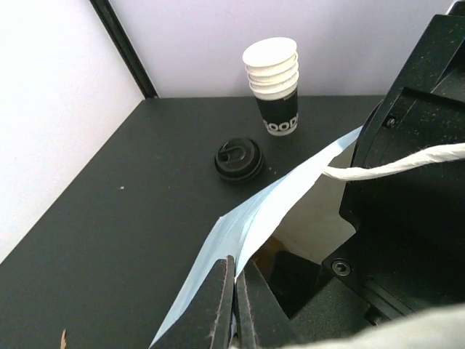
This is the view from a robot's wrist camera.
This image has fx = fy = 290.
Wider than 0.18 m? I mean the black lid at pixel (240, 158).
no
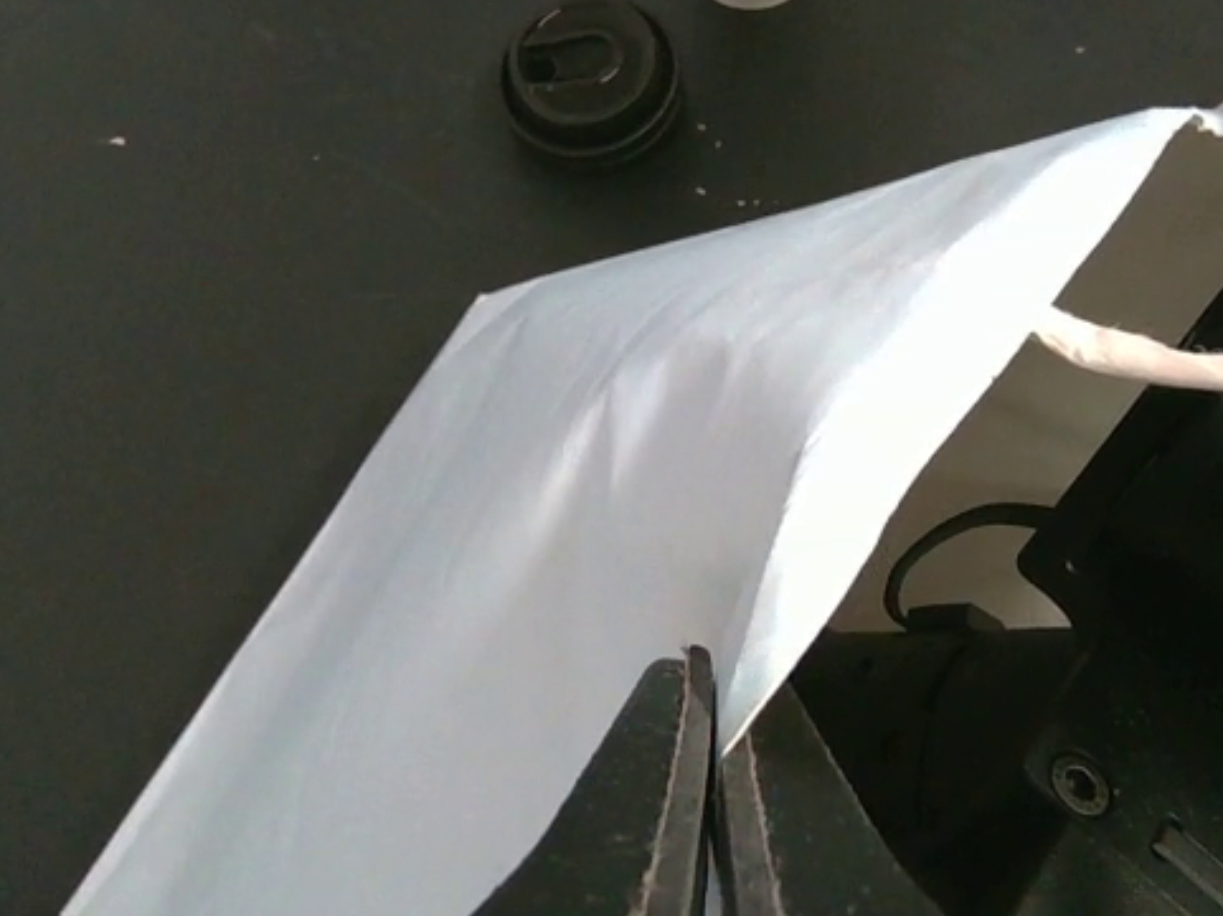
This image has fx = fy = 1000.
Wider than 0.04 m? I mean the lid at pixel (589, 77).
yes
